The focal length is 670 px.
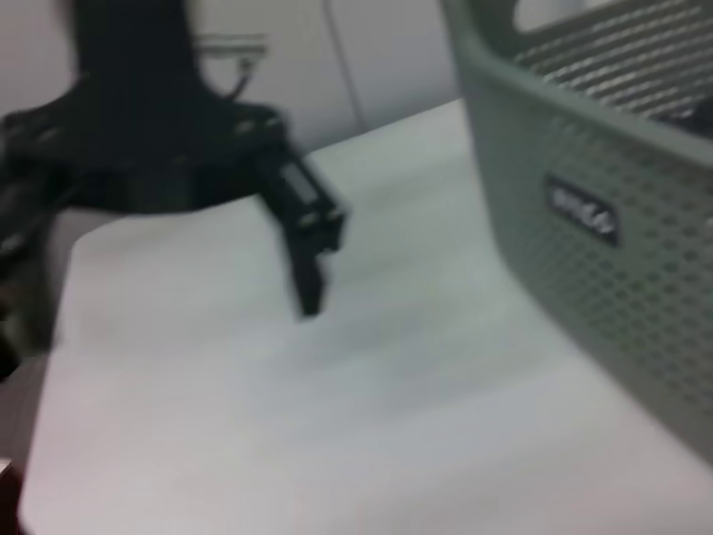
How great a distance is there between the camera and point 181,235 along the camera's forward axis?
63.8cm

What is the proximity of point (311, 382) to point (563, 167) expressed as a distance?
0.200 meters

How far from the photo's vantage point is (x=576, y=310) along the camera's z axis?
0.342m

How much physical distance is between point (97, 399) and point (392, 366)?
20.5 centimetres

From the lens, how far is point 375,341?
42.6 cm

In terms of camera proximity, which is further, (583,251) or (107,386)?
(107,386)

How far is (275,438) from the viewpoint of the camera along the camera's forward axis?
0.379 m

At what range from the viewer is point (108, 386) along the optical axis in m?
0.466

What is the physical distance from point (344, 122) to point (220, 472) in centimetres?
46.6

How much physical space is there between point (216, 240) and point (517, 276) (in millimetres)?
297

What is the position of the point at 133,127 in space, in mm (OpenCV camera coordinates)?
(-88, -55, 260)

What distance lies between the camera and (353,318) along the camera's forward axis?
452mm

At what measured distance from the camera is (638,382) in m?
0.312

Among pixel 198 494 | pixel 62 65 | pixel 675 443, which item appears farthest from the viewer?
pixel 62 65

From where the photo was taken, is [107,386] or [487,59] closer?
[487,59]

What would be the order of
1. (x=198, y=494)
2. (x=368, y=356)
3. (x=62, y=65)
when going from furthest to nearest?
1. (x=62, y=65)
2. (x=368, y=356)
3. (x=198, y=494)

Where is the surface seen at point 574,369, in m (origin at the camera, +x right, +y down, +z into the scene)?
(0.112, 0.052, 0.361)

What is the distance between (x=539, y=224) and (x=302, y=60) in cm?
43.0

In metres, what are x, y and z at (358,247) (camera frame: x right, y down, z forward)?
(-0.004, -0.019, 0.526)

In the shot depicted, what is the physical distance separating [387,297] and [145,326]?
19.3 cm

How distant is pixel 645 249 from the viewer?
0.261m

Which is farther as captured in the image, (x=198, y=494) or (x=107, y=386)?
(x=107, y=386)

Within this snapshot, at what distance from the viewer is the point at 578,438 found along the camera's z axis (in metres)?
0.324
